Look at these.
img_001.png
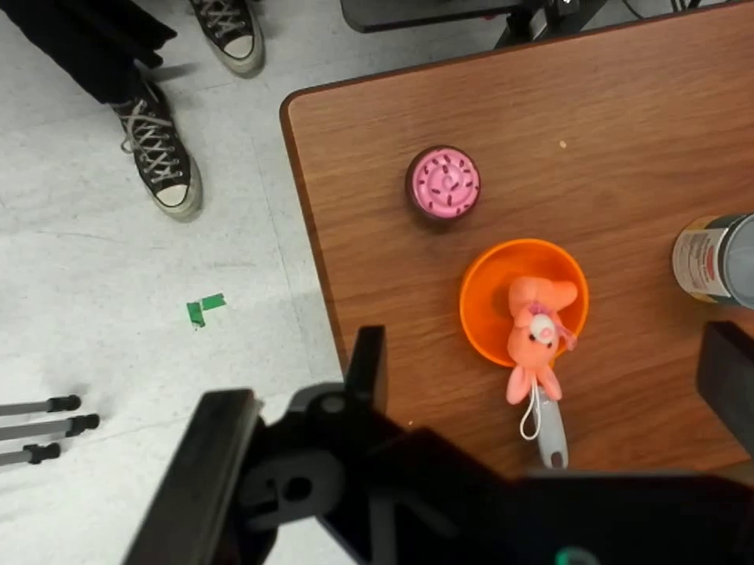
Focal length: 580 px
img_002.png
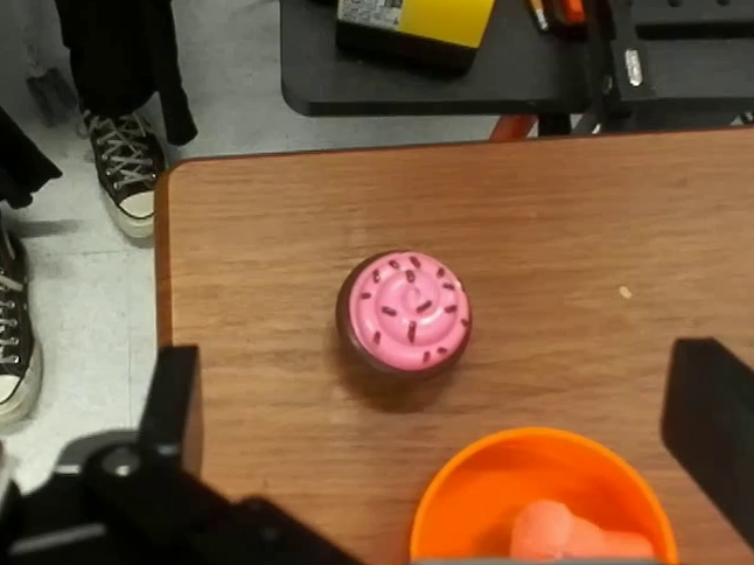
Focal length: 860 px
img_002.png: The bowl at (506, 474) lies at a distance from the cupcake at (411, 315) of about 7.6 cm.
